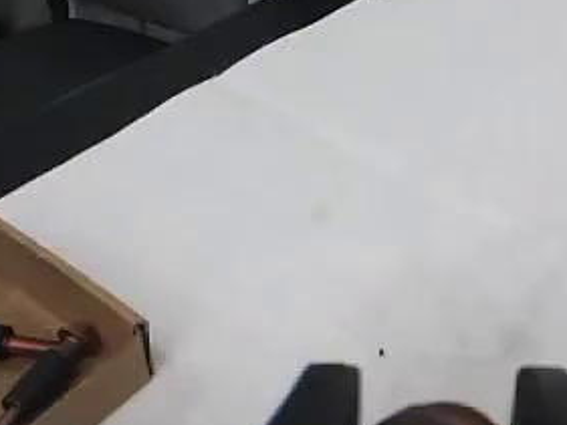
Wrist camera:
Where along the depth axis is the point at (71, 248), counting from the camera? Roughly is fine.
Looks like 60 cm.

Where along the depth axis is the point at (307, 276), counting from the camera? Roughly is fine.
Looks like 57 cm.

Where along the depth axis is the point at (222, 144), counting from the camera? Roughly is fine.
Looks like 66 cm.

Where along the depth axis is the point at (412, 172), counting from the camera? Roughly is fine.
Looks like 63 cm.

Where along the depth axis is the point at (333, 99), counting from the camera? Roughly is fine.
Looks like 69 cm.

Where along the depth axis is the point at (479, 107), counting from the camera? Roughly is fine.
Looks like 67 cm.

